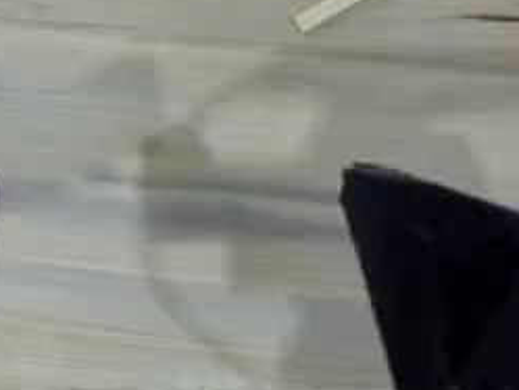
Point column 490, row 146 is 0.0 cm above the table.
